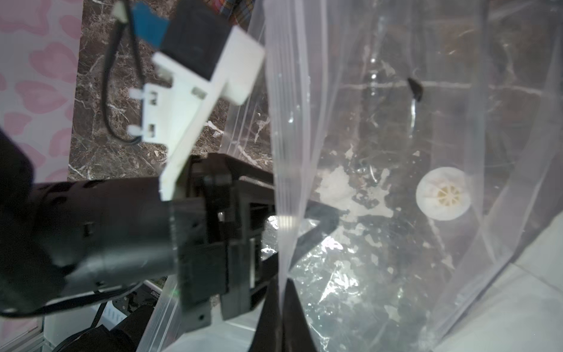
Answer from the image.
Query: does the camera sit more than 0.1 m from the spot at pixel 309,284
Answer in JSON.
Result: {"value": true}
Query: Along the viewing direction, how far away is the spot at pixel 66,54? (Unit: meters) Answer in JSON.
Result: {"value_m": 0.363}
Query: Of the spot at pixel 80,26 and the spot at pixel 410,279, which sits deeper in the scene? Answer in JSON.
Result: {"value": "spot at pixel 80,26"}
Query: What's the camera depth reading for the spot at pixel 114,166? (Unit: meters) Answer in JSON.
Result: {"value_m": 0.352}
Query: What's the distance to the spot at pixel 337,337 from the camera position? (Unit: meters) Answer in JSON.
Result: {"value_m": 0.272}
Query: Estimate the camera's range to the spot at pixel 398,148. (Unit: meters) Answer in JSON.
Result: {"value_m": 0.232}
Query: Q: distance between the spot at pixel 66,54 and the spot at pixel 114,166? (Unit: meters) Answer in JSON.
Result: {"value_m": 0.216}
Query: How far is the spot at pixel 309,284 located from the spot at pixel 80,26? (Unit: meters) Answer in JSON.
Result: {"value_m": 0.560}
